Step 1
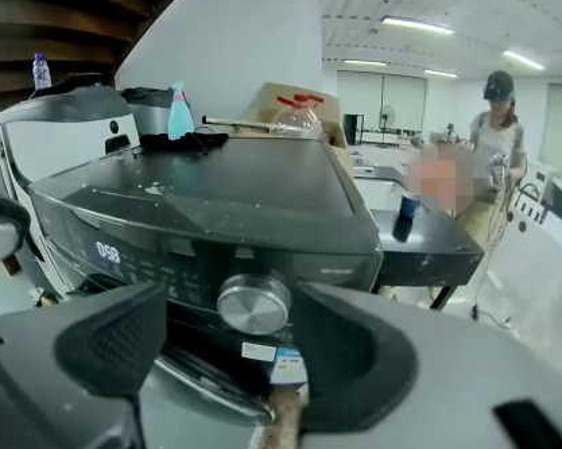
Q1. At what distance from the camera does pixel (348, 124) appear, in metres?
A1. Around 5.81 meters.

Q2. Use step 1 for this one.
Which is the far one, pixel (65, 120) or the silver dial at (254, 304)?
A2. Pixel (65, 120), I'd say.

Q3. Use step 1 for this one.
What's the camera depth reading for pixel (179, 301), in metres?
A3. Estimated at 0.20 meters.

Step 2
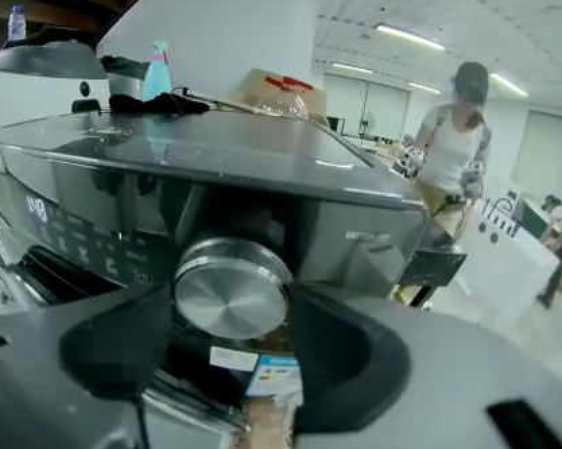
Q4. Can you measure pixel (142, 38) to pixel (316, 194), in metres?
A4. It's about 1.87 meters.

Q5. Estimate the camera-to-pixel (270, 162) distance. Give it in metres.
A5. About 0.12 meters from the camera.

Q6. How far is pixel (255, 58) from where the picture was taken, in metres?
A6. Approximately 1.14 meters.

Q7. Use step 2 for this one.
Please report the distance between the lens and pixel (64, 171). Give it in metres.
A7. That's 0.08 meters.

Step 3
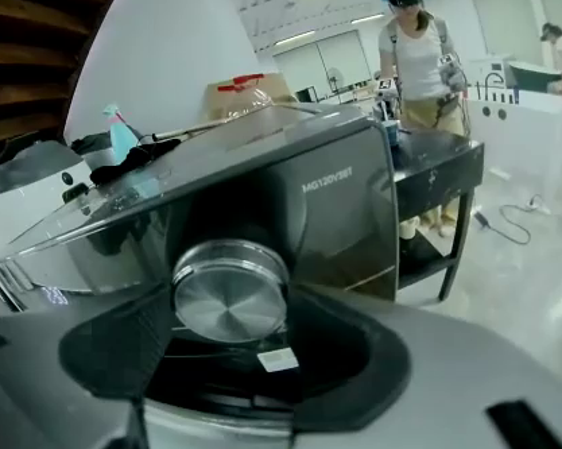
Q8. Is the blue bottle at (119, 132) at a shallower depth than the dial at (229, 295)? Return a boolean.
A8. false

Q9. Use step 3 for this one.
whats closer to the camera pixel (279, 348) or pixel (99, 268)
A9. The closer one is pixel (99, 268).

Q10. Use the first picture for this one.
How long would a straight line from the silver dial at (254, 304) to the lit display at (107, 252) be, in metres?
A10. Around 0.19 meters.

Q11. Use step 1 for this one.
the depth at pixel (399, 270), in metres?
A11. About 0.67 meters from the camera.

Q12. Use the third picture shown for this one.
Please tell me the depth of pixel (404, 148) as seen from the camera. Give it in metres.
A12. Looks like 0.69 meters.

